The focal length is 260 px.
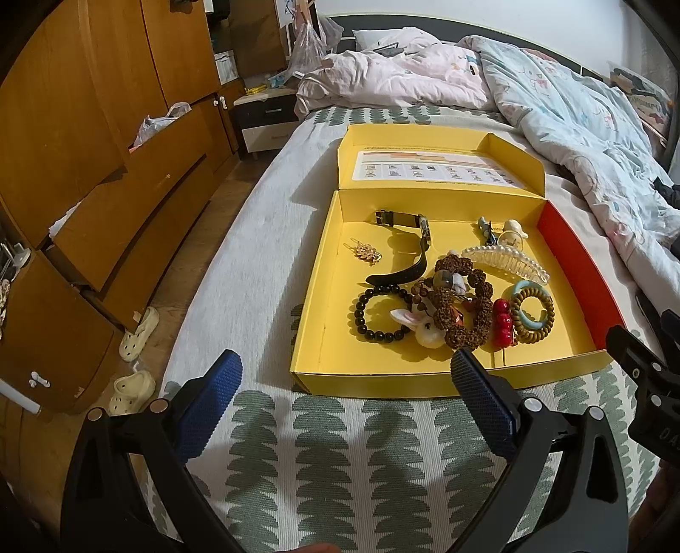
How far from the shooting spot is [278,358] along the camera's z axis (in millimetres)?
245

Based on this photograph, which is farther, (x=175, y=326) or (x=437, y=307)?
(x=175, y=326)

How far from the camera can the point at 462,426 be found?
18.9cm

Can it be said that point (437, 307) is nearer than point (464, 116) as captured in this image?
Yes

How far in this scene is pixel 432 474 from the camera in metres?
0.165

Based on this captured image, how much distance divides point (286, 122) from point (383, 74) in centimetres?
78.8

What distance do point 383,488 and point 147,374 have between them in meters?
0.854

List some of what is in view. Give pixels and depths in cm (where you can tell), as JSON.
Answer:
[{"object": "black-strap watch", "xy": [425, 231], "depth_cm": 29.4}, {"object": "open yellow box", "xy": [332, 323], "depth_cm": 26.7}, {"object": "brown seed-bead bracelet", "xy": [463, 298]}, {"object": "coiled hair tie", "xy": [534, 315]}, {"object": "white rabbit charm", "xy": [419, 328], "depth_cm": 21.9}, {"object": "patterned bedspread", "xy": [340, 460], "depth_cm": 18.3}]

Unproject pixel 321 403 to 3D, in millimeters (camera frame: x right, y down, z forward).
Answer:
(-18, 112, 215)

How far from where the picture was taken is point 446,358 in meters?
0.221

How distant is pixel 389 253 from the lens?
1.064 feet

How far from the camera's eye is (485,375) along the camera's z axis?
81mm

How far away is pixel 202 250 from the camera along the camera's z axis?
3.310 ft

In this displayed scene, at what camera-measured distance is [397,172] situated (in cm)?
37.3

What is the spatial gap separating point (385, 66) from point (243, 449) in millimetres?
1015

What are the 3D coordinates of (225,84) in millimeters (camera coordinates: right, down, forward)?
(-717, -1188, 1187)

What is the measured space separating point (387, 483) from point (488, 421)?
0.506 ft

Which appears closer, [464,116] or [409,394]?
[409,394]
